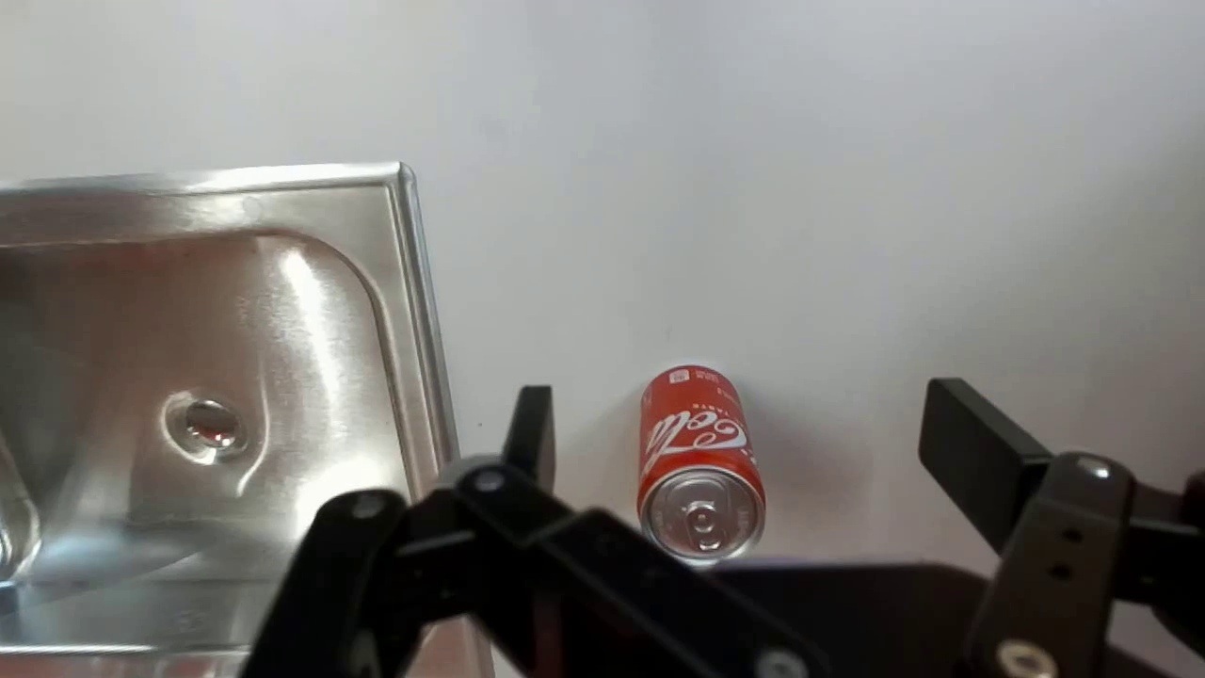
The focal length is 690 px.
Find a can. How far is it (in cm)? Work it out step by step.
Position in the image: (700, 495)
Edges: (640, 464), (755, 464)
Apparent size = 755 - 640 = 115 px
Physical size ≈ 5.2 cm
Distance from the camera = focal length · physical size / apparent size = 690 · 5.2 / 115 = 31.2 cm
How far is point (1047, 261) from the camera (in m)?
0.355
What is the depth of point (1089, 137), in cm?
33.0
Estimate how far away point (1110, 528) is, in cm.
9.3
